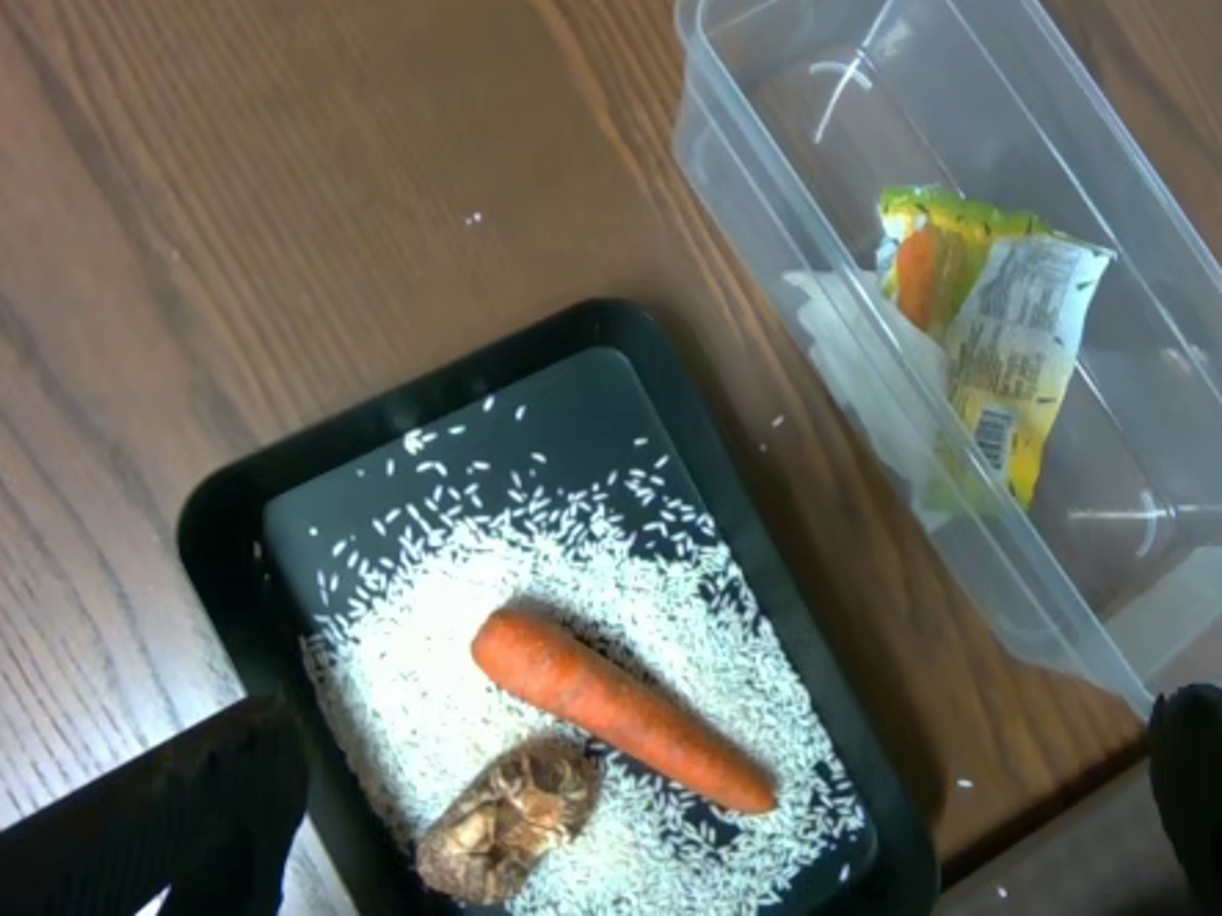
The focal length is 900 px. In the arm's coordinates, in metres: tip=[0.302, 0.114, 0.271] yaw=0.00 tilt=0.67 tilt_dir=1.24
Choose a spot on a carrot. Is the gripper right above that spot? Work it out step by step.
Carrot: pixel (533, 655)
Where the gripper would land: (558, 617)
Gap right in the picture ~ -0.010 m
Gap up in the picture ~ -0.012 m
Picture right, in the arm's axes = (cos(yaw), sin(yaw)) = (cos(0.00), sin(0.00)) = (1.000, 0.000)
Picture up, in the arm's axes = (-sin(yaw), cos(yaw)) = (0.000, 1.000)
Move = gap right * picture right + gap up * picture up = -0.010 * (1.000, 0.000) + (-0.012) * (0.000, 1.000) = (-0.010, -0.012) m
Target = tip + move = (0.302, 0.114) + (-0.010, -0.012) = (0.292, 0.102) m
Length of the move = sqrt((-0.010)**2 + (-0.012)**2) = 0.016 m
Lined up (within 0.02 m)? 0.016 < 0.02, so yes
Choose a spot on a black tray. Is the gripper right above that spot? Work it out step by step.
Black tray: pixel (257, 594)
Where the gripper would land: (558, 617)
Gap right in the picture ~ -0.113 m
Gap up in the picture ~ 0.009 m
Picture right, in the arm's axes = (cos(yaw), sin(yaw)) = (cos(0.00), sin(0.00)) = (1.000, 0.000)
Picture up, in the arm's axes = (-sin(yaw), cos(yaw)) = (0.000, 1.000)
Move = gap right * picture right + gap up * picture up = -0.113 * (1.000, 0.000) + 0.009 * (0.000, 1.000) = (-0.113, 0.009) m
Target = tip + move = (0.302, 0.114) + (-0.113, 0.009) = (0.189, 0.123) m
Length of the move = sqrt((-0.113)**2 + 0.009**2) = 0.113 m
Lined up (within 0.02 m)? 0.113 >= 0.02, so no
